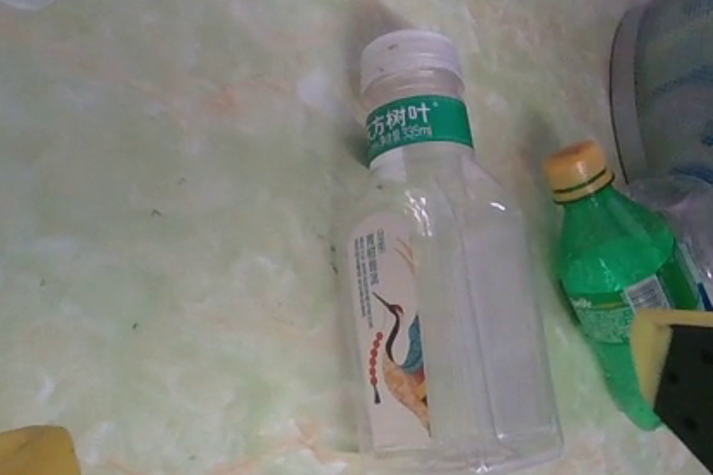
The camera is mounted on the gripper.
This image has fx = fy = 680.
**Question:** To carry the orange cap at pixel (579, 171) over to the bottle at pixel (441, 312), should the arm head toward the right side of the frame?
**Answer:** no

**Question:** If a horizontal line sweeps down the photo from its top edge, which would it touch first, the bottle at pixel (441, 312) or the orange cap at pixel (579, 171)?
**Answer:** the orange cap

**Question:** Sorting the bottle at pixel (441, 312) and the orange cap at pixel (579, 171) by pixel x in descending order, which comes first, the orange cap at pixel (579, 171) or the bottle at pixel (441, 312)?
**Answer:** the orange cap

**Question:** If the camera focused exactly on the orange cap at pixel (579, 171), would the bottle at pixel (441, 312) be blurred because it lies in front of the focus or behind the focus?
**Answer:** in front of the focus

